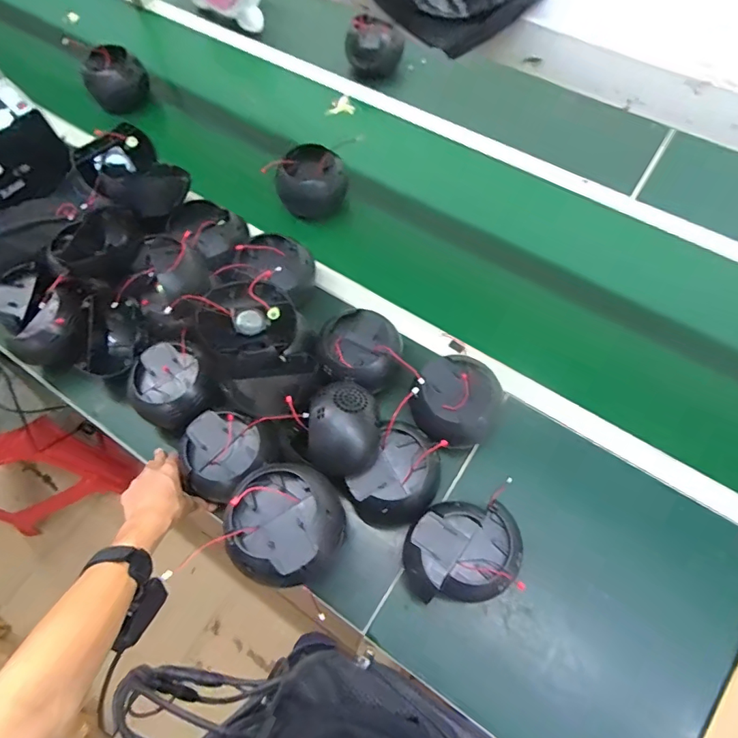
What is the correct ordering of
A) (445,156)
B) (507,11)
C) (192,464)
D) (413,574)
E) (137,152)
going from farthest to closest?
(445,156), (137,152), (192,464), (413,574), (507,11)

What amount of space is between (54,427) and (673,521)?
4.166 ft

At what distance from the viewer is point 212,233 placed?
2.624 ft

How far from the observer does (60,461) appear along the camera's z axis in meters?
1.249

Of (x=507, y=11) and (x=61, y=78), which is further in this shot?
(x=61, y=78)

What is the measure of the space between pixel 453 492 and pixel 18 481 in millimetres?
1406

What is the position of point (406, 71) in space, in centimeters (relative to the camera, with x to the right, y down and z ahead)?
(8.3, -66.6, 107.1)

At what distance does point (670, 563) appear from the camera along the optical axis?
629mm

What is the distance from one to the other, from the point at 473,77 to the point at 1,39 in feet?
3.515

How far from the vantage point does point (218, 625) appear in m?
1.241

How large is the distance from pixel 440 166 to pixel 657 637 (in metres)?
1.006

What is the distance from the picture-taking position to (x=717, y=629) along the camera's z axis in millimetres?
594

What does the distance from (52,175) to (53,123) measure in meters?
0.096

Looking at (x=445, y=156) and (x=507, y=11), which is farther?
(x=445, y=156)

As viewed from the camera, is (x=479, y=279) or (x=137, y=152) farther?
(x=479, y=279)

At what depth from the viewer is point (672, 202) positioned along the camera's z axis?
107.8 centimetres

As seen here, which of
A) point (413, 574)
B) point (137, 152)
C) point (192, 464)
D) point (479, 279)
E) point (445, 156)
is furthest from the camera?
point (479, 279)

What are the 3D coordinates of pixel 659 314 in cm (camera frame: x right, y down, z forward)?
(67.5, -12.8, 111.1)

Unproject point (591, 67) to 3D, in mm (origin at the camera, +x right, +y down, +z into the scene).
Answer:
(169, -229, 364)

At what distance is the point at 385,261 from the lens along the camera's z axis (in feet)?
4.221

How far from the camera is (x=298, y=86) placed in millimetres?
1256

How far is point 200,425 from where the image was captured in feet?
2.154

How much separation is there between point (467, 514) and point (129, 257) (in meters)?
0.642
